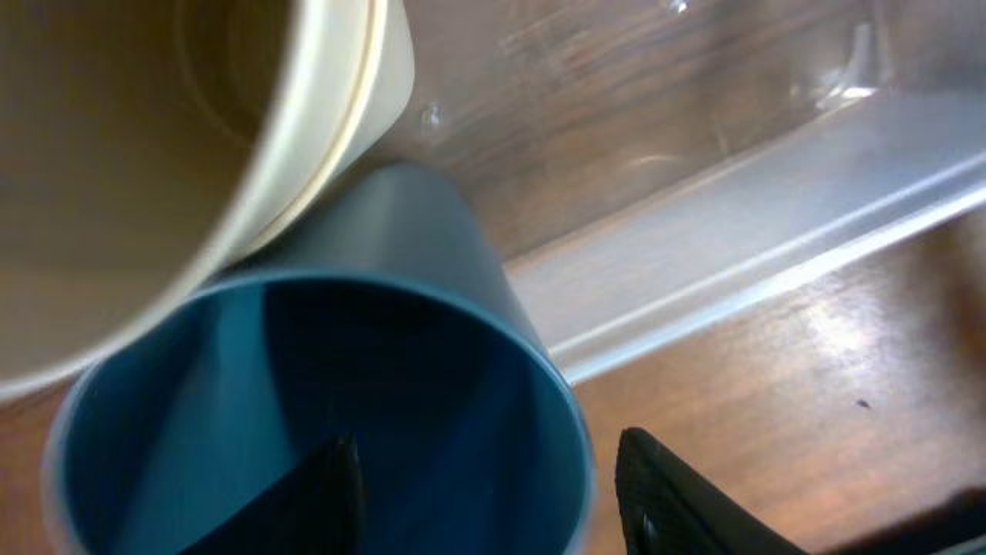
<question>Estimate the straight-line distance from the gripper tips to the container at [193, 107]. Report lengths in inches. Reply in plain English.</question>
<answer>The container at [193, 107] sits 5.5 in from the gripper's fingertips.</answer>
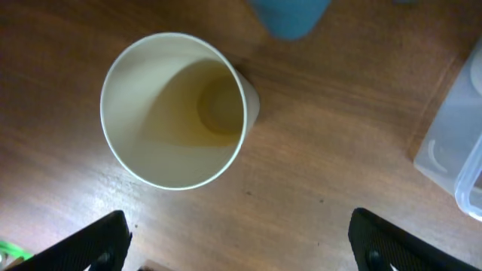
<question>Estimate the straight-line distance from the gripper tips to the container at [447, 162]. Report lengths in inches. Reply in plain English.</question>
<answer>The container at [447, 162] sits 11.2 in from the gripper's fingertips.</answer>
